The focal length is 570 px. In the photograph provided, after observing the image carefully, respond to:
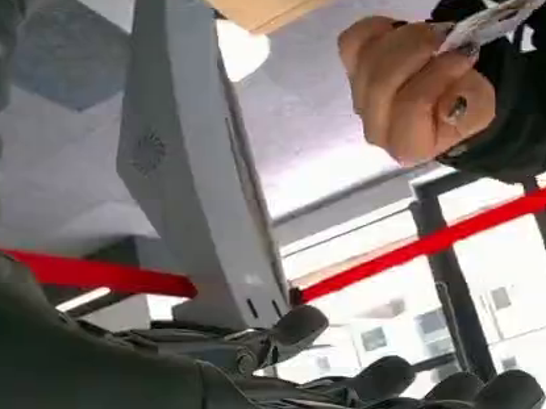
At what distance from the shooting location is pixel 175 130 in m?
1.368

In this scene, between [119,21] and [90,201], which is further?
[90,201]

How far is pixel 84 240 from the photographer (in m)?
3.307

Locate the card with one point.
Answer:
(501, 13)

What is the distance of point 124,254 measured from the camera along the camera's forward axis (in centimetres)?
352.1

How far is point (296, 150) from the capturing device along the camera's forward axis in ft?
9.459

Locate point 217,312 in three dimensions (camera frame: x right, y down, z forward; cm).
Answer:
(-11.3, 23.2, 124.7)

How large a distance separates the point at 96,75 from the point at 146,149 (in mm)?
695

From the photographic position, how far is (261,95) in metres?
2.336

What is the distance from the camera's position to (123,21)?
171.2 cm

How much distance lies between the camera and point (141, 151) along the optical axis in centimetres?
141.1

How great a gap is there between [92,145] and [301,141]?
922mm

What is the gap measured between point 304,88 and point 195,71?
2.944 feet

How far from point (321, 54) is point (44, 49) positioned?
0.908 meters

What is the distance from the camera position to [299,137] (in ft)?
9.019

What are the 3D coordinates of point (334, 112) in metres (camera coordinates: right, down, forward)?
(0.286, -0.414, 2.598)
